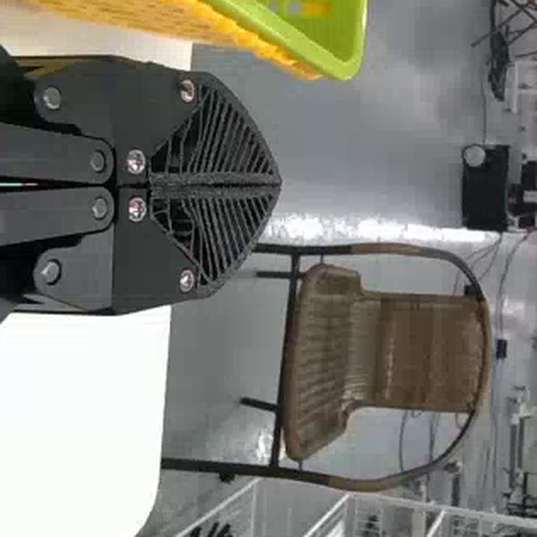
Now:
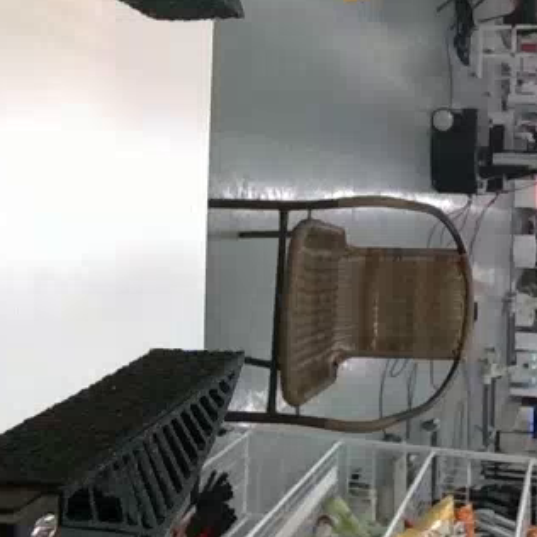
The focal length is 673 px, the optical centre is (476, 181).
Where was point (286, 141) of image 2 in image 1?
[310, 179]
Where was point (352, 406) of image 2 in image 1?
[371, 448]
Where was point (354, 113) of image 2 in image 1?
[382, 149]
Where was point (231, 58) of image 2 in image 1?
[256, 96]
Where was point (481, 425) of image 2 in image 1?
[508, 467]
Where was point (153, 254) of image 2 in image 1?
[102, 337]
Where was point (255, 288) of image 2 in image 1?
[272, 328]
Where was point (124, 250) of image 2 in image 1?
[64, 336]
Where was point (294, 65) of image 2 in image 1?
[321, 102]
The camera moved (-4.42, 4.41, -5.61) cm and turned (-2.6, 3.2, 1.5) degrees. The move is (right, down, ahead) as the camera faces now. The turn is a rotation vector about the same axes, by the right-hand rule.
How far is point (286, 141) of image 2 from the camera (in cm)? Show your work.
Match in image 1: (310, 179)
Lens distortion: small
With the camera's turn undone = (310, 179) rotated by (2.6, -3.2, -1.5) degrees = (269, 153)
Disparity in x = 269 − 286 = -17 px
Pixels from centre = 269 − 476 = -207 px
Depth = (focal length × move right − pixels from centre × move ahead) ÷ disparity = (673 × (-4.42) − (-207) × (-5.61)) ÷ (-17) = (-2974.66 − 1161.27) ÷ (-17) = -4135.93 ÷ (-17) = 243.3 cm
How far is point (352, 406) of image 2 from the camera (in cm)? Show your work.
Match in image 1: (371, 448)
Lens distortion: small
With the camera's turn undone = (371, 448) rotated by (2.6, -3.2, -1.5) degrees = (341, 419)
Disparity in y = 419 − 406 = 13 px
Pixels from centre = 419 − 181 = 238 px
Depth = (focal length × move down − pixels from centre × move ahead) ÷ disparity = (673 × 4.41 − 238 × (-5.61)) ÷ 13 = (2967.93 − (-1335.18)) ÷ 13 = 4303.11 ÷ 13 = 331.0 cm
